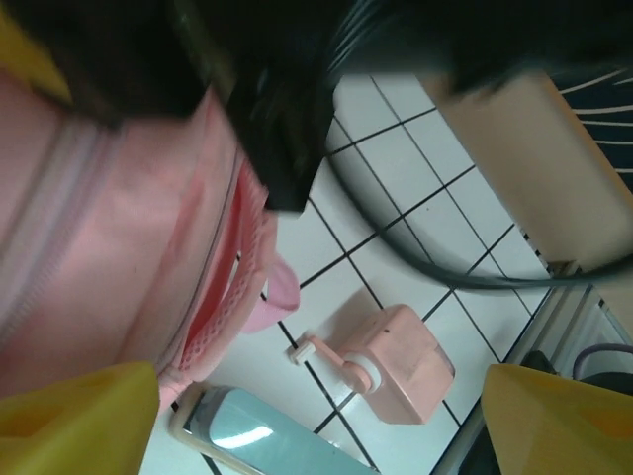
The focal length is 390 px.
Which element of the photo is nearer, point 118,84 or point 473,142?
point 118,84

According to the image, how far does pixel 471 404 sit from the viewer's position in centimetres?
39.3

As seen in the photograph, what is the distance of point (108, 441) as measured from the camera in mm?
73

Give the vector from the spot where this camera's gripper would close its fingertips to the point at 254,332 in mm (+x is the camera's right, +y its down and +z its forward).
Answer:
(-48, 38, 213)

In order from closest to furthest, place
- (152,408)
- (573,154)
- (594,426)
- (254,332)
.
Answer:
(594,426), (152,408), (254,332), (573,154)

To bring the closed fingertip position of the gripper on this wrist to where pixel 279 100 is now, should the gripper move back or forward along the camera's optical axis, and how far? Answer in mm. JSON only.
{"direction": "back", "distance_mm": 19}

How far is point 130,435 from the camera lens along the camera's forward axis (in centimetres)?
8.2

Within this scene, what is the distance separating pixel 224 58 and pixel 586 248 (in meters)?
0.675

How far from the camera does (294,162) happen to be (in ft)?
0.287

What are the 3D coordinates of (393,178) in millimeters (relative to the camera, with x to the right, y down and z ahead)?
(93, -72, 462)

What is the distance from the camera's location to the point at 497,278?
48.7 cm

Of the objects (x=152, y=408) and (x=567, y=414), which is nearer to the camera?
(x=567, y=414)

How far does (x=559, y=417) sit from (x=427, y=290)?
14.31 inches

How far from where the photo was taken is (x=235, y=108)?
0.073 metres

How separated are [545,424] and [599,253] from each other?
63.4 cm

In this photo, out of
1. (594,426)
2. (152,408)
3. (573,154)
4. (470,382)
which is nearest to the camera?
(594,426)

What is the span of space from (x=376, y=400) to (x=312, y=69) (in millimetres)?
312

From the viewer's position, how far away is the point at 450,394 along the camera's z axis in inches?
15.14

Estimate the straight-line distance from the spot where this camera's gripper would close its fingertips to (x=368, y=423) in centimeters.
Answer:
26.9

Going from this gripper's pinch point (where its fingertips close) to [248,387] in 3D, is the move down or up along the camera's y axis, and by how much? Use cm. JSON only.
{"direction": "down", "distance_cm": 7.6}

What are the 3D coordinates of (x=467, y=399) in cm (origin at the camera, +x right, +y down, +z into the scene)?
(15.4, 16.1, 39.3)

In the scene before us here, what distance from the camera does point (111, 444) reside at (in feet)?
0.244

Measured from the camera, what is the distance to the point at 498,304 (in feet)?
1.551

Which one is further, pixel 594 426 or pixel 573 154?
pixel 573 154

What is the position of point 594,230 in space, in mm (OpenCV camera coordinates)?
(411, -14, 568)

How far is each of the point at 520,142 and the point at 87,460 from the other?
65.3 cm

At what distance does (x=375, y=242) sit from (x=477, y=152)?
0.279 meters
